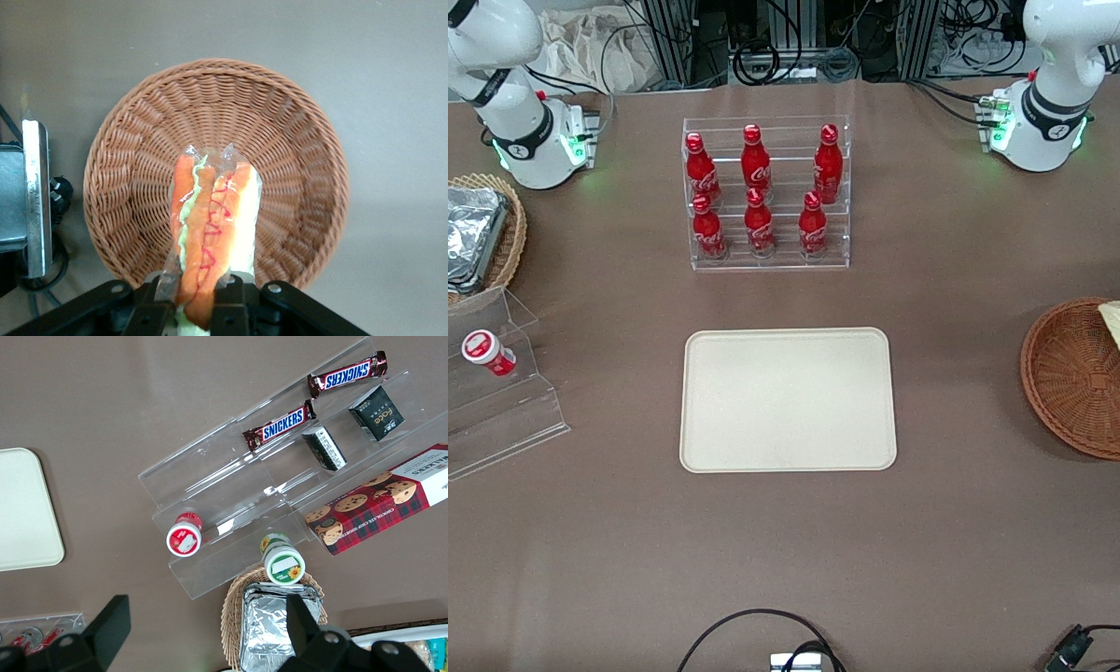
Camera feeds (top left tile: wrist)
**Question:** Along the viewing direction, how far away is the basket at 293,126? Measure in centimetres. Tell me briefly.
**Answer:** 32.3 centimeters or so.

**Question:** I need to know which of the surface at 233,126 and the sandwich at 211,231 is farther from the camera. Answer in a sentence.
**Answer:** My answer is the surface at 233,126.

**Question:** Depth estimate for the surface at 156,141, please. Measure in centimetres. Tell me briefly.
**Answer:** 32.9 centimeters, roughly.

**Question:** How far does the camera sit from the surface at 107,280? Measure in centimetres. Answer in a sentence.
**Answer:** The depth is 34.9 centimeters.

**Question:** How far back from the lens is the surface at 437,236? Measure in centimetres. Tell me briefly.
**Answer:** Looks like 38.2 centimeters.

**Question:** how far is the basket at 293,126 from the sandwich at 211,231 in real life
Measure in centimetres. Answer in a sentence.
**Answer:** I get 23.1 centimeters.

